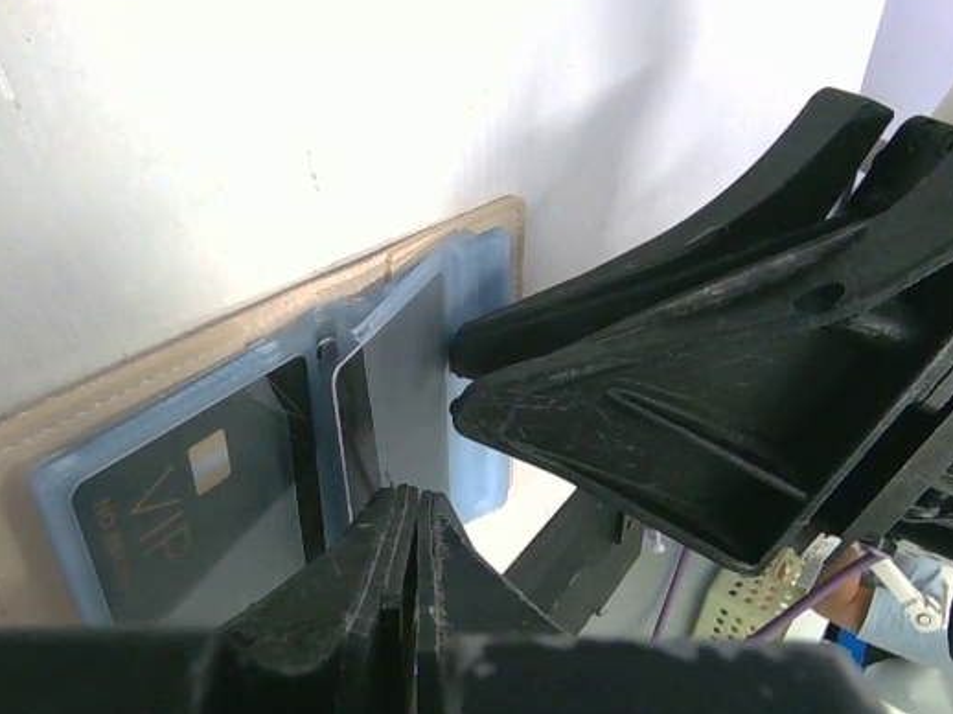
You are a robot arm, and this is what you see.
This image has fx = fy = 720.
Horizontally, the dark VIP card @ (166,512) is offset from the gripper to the left.
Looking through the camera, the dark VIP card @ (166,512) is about 13 cm away.
